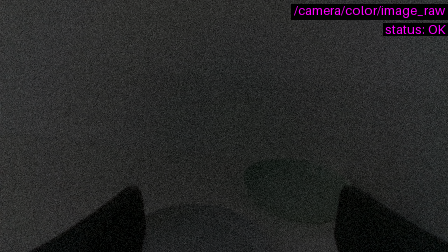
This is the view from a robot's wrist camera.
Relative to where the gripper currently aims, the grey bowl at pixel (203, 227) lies 3.6 centimeters left and 21.0 centimeters down.
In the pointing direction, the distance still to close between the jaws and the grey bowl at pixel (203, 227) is 25.7 centimeters.
